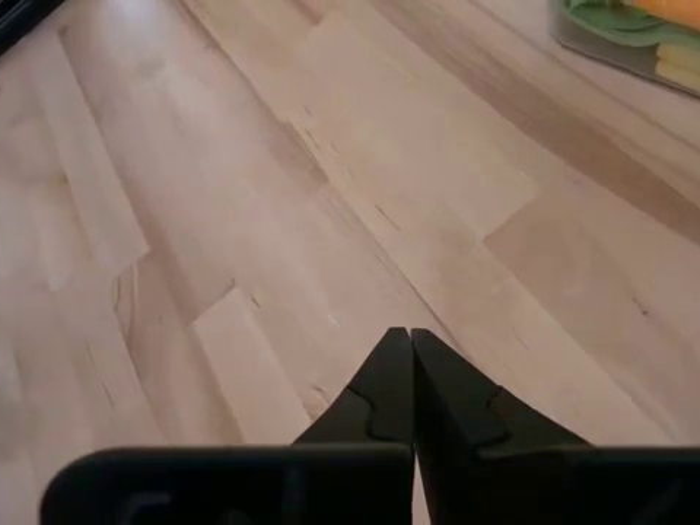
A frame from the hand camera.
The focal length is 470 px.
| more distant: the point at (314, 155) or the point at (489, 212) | point at (314, 155) |
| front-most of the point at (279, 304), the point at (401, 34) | point at (279, 304) |
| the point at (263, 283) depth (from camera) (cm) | 32.1 |
